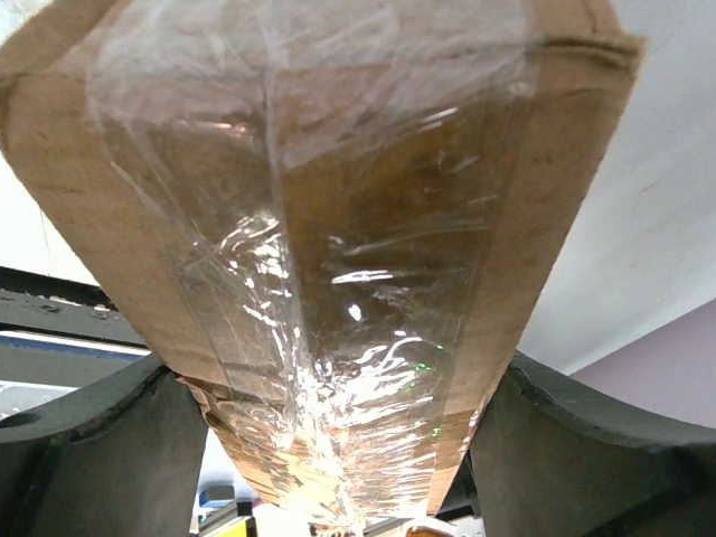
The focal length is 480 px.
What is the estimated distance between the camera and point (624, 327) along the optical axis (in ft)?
1.991

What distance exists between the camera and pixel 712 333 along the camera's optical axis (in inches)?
24.87

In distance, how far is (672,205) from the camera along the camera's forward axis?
16.08 inches

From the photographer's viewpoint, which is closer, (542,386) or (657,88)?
(542,386)

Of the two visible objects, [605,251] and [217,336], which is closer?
[217,336]

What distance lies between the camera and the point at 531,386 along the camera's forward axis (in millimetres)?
92

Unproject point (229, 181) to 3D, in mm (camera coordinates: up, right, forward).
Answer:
(12, -17, 65)

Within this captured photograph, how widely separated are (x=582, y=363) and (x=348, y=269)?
2.277 ft

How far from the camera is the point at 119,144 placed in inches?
2.42

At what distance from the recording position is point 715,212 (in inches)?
17.08

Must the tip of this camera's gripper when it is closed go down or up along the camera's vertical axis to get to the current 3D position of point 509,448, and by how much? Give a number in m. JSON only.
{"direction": "down", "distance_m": 0.019}

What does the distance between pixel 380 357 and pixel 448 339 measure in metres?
0.014

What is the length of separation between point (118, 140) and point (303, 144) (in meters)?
0.024

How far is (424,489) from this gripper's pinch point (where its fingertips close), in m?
0.058

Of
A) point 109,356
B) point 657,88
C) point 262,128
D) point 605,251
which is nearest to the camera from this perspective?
point 262,128

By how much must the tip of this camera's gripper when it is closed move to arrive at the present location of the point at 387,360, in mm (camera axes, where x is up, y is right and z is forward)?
(0, 12, -54)

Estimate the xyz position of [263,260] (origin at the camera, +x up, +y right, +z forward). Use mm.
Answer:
(1, -15, 76)

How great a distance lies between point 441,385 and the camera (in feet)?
0.340

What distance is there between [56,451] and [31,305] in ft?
1.028

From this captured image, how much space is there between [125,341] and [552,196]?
381mm

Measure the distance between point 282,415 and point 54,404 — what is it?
0.047m

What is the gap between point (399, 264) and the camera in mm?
76

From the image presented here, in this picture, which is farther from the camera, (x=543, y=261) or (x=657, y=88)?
(x=657, y=88)

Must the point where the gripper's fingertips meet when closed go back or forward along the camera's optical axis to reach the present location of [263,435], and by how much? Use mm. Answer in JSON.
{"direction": "back", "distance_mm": 31}

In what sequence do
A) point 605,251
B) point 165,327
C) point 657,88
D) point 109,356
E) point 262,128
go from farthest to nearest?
1. point 605,251
2. point 109,356
3. point 657,88
4. point 165,327
5. point 262,128

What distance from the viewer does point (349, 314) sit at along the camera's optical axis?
8.5 cm

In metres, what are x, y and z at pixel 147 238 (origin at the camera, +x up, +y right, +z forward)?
(0.005, -0.033, 0.074)
